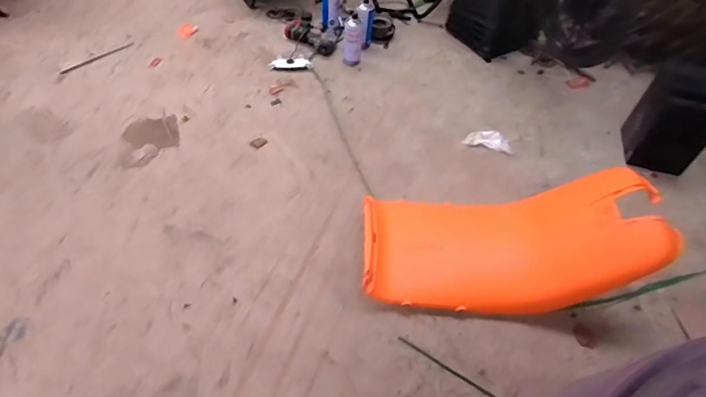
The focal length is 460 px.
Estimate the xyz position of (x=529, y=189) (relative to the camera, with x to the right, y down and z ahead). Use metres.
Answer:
(0.557, -0.028, 1.449)

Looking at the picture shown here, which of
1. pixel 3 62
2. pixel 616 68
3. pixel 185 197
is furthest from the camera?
pixel 616 68

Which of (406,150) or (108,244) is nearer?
(108,244)

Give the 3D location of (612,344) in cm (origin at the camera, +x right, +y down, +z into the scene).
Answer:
(60.1, 33.9, 107.6)

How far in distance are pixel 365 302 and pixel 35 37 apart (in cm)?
155.8

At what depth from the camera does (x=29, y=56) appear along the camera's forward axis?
1.557 meters

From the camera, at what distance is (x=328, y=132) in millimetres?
1440

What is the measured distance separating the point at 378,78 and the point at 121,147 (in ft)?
2.960

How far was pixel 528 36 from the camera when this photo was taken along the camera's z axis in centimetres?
197.0

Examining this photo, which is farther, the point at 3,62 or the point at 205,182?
the point at 3,62

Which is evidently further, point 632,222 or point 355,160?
point 355,160

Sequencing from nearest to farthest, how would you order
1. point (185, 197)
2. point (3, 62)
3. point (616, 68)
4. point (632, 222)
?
point (632, 222), point (185, 197), point (3, 62), point (616, 68)

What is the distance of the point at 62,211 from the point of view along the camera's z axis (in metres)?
1.139

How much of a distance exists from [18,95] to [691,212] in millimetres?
2114

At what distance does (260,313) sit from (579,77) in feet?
5.504

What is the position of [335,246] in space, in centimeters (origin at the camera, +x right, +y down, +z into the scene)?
(-4.4, 12.3, 115.8)

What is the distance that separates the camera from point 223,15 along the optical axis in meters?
1.908

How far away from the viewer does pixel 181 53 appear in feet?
5.455

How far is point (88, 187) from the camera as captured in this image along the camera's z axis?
120.1 centimetres

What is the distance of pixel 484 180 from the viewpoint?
4.755ft

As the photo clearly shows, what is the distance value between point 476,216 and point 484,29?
3.493 ft

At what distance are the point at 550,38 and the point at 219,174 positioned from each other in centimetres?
150.9

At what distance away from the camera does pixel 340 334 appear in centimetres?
99.6
